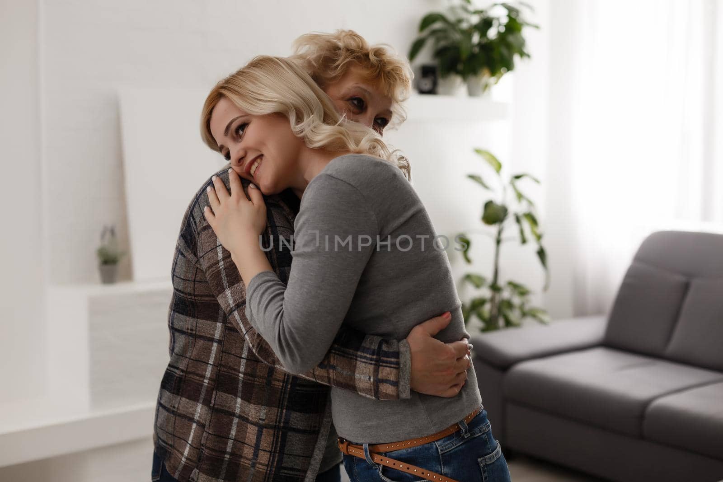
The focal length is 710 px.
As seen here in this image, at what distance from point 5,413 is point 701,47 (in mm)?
3896

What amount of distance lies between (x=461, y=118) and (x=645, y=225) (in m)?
1.30

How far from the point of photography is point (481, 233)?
180 inches

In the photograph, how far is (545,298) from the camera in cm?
483

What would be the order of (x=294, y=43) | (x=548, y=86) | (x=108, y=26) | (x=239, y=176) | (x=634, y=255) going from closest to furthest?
(x=239, y=176)
(x=294, y=43)
(x=108, y=26)
(x=634, y=255)
(x=548, y=86)

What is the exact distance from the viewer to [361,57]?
1.53m

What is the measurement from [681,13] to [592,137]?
2.86 feet

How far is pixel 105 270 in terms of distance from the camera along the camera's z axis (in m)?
2.92

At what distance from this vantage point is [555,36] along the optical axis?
15.3ft

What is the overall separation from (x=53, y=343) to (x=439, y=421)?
230cm

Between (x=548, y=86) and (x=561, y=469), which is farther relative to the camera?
(x=548, y=86)

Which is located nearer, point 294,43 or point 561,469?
point 294,43

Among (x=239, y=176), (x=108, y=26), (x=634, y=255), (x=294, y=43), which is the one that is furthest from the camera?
(x=634, y=255)

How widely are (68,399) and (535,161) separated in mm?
3246

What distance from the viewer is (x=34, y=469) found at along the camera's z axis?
2.84 meters

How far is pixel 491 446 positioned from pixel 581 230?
11.9 feet

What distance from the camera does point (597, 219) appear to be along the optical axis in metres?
4.51

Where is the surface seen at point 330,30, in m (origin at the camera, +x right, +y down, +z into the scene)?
(-0.16, -1.11, 3.76)

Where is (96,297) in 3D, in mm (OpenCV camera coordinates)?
(-1027, 217, 2758)

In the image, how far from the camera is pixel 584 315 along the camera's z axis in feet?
15.2

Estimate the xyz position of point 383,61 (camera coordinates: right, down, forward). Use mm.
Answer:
(49, -399, 1578)

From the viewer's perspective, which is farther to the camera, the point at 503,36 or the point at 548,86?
the point at 548,86

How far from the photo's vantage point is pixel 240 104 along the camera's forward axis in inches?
49.4
